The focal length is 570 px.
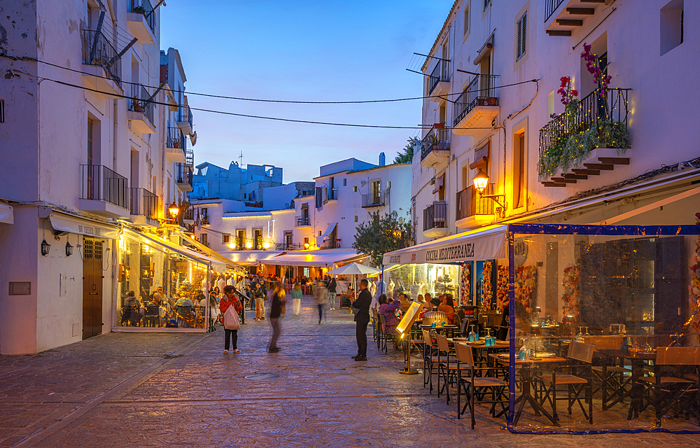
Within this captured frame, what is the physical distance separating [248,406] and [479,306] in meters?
9.20

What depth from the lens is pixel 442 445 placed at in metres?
5.92

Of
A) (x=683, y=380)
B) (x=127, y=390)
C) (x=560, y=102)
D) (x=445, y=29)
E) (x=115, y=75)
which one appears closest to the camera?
(x=683, y=380)

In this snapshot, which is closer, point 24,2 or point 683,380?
point 683,380

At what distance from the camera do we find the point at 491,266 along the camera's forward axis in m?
15.3

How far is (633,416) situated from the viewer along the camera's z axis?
6.73 meters

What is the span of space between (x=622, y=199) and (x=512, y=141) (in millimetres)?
6010

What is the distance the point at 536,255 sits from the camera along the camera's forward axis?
7055 mm

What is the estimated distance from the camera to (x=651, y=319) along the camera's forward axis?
281 inches

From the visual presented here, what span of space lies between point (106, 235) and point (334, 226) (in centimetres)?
2965

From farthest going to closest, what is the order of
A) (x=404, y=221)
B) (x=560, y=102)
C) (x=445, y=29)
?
(x=404, y=221)
(x=445, y=29)
(x=560, y=102)

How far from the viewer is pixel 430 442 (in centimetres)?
602

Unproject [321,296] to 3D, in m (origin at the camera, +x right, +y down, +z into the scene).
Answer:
(-0.97, 2.48, 19.41)

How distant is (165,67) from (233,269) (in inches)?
377

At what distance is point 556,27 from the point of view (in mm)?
10781

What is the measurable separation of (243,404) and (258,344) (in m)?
6.55

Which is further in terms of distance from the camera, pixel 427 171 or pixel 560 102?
pixel 427 171

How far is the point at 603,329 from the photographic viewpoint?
714cm

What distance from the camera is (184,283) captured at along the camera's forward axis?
2080cm

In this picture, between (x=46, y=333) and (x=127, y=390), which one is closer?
(x=127, y=390)

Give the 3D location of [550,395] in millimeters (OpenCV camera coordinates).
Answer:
(2651, 2271, 7500)

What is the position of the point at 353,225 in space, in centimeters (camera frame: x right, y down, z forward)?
(24, 13, 4309)

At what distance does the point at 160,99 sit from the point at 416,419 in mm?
20450
